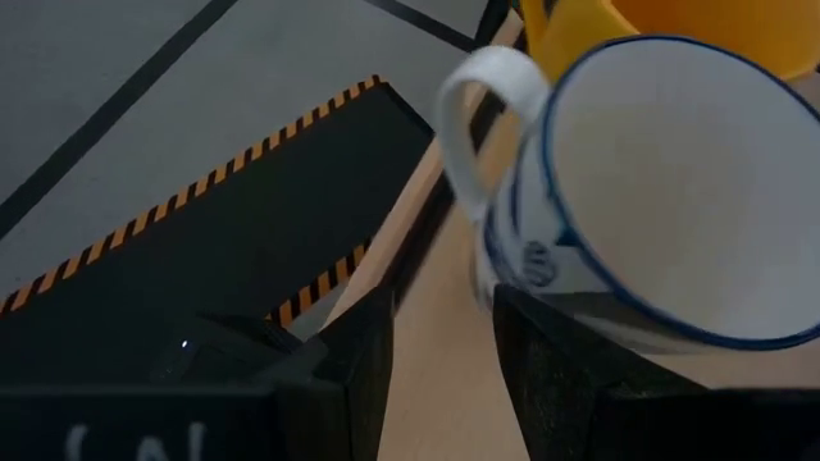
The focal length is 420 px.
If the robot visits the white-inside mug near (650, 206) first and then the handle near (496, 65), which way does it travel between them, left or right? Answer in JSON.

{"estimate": "left"}

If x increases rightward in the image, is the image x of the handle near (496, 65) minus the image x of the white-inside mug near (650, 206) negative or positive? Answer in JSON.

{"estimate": "negative"}

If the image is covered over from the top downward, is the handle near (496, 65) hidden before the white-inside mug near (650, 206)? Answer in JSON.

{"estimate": "yes"}

